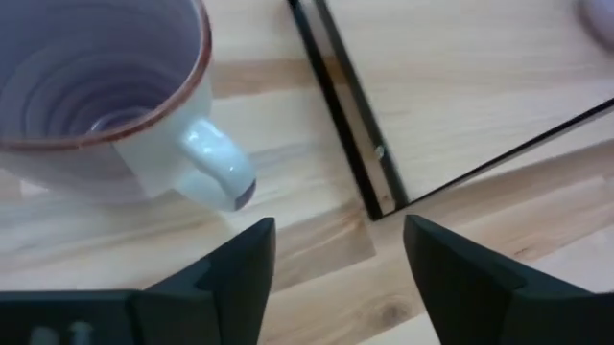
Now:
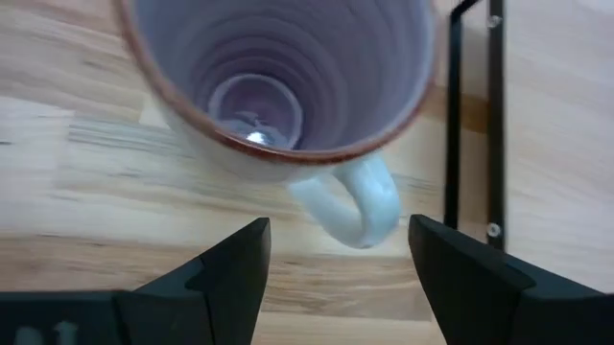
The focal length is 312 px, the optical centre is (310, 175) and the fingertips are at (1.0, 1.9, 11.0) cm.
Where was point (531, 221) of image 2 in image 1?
[406, 133]
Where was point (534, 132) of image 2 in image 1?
[379, 61]
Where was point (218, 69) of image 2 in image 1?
[76, 121]
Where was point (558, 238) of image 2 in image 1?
[436, 136]
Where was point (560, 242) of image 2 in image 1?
[439, 139]
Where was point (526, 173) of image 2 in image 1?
[385, 96]
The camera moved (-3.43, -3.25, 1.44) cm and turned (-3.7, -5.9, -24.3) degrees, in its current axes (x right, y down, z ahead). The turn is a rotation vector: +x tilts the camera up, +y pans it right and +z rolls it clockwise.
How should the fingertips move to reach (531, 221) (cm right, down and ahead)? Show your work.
In image 1: (406, 133)
Lens distortion: small
Corrected for the turn = (406, 133) rotated by (3.7, 5.9, 24.3) degrees = (456, 163)
Shift in x = 456 - 531 = -75 px
Pixels from centre = 456 - 310 = 146 px
Depth = (focal length * move right - pixels from centre * move ahead) / shift = (312 * (-3.43) - 146 * 1.44) / (-75) = (-1070.16 - 210.24) / (-75) = -1280.4 / (-75) = 17.1 cm
Right of the camera ~ 12.3 cm
Down from the camera ~ 2.6 cm
Offset = (right, down, depth) - fingertips = (12.3, 2.6, 17.1) - (1.0, 1.9, 11.0) = (11.3, 0.7, 6.1) cm
Between the fingers? no
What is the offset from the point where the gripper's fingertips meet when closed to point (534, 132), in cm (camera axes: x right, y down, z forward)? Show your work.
In image 1: (379, 61)
Lens distortion: small
Corrected for the turn = (379, 61) rotated by (3.7, 5.9, 24.3) degrees = (463, 82)
Shift in x = 463 - 534 = -71 px
Pixels from centre = 463 - 310 = 153 px
Depth = (focal length * move right - pixels from centre * move ahead) / shift = (312 * (-3.43) - 153 * 1.44) / (-71) = (-1070.16 - 220.32) / (-71) = -1290.48 / (-71) = 18.2 cm
Right of the camera ~ 13.3 cm
Down from the camera ~ -2.5 cm
Offset = (right, down, depth) - fingertips = (13.3, -2.5, 18.2) - (1.0, 1.9, 11.0) = (12.3, -4.4, 7.2) cm
Between the fingers? no
